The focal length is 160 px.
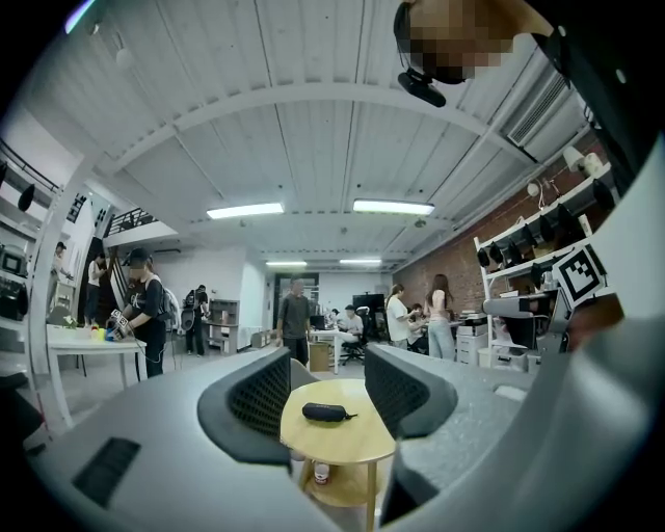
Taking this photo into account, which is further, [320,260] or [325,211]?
[320,260]

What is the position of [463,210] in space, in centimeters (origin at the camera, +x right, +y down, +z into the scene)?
(279.4, -124.0, 262.2)

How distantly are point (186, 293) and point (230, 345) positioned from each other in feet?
7.022

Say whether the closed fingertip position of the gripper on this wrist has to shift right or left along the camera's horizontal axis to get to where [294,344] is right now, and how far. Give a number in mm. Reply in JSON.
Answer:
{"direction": "left", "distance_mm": 518}

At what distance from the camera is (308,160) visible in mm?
1812

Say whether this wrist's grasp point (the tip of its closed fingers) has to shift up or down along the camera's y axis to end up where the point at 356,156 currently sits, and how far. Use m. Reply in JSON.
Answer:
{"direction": "up", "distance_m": 1.507}

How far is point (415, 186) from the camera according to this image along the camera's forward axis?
7.223 ft

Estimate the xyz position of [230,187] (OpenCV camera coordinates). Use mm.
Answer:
(-1661, -1338, 2139)

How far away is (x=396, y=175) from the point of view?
2020mm

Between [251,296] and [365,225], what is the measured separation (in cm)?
384.7

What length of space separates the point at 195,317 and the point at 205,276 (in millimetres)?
1383

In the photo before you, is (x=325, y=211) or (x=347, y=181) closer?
(x=347, y=181)

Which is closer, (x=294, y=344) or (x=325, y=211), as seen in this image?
(x=294, y=344)

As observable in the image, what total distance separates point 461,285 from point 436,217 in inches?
63.11

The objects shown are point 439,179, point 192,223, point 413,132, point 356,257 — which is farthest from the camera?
point 356,257

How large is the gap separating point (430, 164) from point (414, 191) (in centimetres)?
60.5

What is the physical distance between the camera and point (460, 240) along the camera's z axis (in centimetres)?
294.4

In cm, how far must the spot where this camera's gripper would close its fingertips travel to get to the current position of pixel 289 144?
218.6

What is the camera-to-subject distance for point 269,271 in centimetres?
565.5

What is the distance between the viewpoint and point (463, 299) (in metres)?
2.784

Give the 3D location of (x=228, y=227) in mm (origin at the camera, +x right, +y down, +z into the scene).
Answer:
(-2306, -937, 3067)

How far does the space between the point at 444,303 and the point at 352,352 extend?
95.88 inches

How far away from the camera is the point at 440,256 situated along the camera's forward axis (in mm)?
3739

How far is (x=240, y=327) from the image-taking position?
12.333 feet

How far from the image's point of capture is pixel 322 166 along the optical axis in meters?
1.923

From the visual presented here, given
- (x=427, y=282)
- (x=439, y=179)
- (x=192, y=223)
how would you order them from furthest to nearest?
1. (x=427, y=282)
2. (x=192, y=223)
3. (x=439, y=179)

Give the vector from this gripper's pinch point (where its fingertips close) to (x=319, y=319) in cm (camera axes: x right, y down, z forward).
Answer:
(-24.9, 95.8, 292.8)
